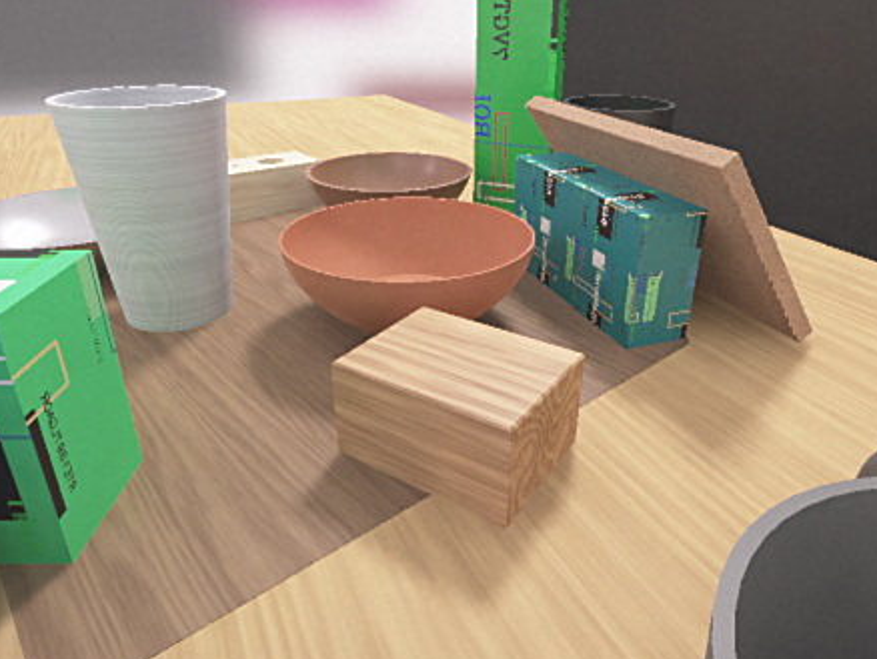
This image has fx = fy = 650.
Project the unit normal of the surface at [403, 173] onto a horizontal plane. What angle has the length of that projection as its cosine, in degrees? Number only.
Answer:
32
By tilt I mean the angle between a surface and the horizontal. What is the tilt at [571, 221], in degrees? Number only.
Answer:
90
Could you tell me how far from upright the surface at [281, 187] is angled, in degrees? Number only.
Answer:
0
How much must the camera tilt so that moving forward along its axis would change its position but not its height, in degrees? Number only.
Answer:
28
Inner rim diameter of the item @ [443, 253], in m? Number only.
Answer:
0.12
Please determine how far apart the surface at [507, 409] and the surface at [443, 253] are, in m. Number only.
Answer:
0.18
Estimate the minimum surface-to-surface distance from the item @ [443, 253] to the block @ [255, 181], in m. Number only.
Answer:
0.14
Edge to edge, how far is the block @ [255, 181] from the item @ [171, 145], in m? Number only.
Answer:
0.11
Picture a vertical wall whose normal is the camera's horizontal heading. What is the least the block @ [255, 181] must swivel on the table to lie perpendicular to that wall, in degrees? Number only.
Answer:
53
